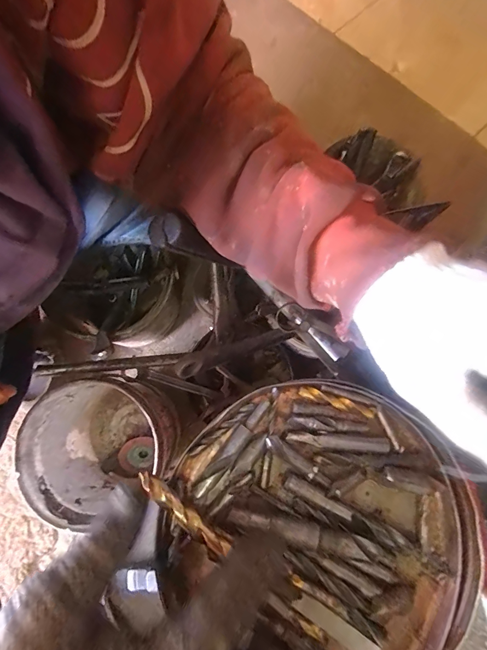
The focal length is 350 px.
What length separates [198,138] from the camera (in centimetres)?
26.5

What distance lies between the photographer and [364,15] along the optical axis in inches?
29.11

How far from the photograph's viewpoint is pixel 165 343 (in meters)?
0.682

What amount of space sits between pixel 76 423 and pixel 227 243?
0.488 m

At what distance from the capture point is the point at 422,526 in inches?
9.80

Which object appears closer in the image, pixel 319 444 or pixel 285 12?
pixel 319 444

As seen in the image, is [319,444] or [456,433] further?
[319,444]

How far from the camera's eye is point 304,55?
31.98 inches

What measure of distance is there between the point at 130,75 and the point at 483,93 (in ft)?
2.533

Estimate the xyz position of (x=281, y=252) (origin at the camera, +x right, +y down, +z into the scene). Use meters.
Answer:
(0.026, -0.049, 0.236)

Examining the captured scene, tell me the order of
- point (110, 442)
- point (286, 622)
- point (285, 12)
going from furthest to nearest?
point (285, 12)
point (110, 442)
point (286, 622)

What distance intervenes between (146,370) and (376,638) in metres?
0.425

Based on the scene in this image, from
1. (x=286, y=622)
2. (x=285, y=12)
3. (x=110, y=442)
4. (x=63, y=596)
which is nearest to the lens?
(x=63, y=596)

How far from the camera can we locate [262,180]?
0.233m

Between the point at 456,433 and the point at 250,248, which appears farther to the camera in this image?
the point at 250,248

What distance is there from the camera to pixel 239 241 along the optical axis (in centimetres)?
25.7

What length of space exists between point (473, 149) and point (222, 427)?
793 mm

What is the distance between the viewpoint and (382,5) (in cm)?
73.6

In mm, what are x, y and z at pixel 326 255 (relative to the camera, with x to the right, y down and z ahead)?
(51, -43, 215)

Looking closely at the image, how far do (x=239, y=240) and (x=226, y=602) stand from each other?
0.703 ft

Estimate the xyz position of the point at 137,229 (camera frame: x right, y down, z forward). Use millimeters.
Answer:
(-118, -106, 388)

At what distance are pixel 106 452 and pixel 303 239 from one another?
0.576m

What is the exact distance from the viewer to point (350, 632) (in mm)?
227
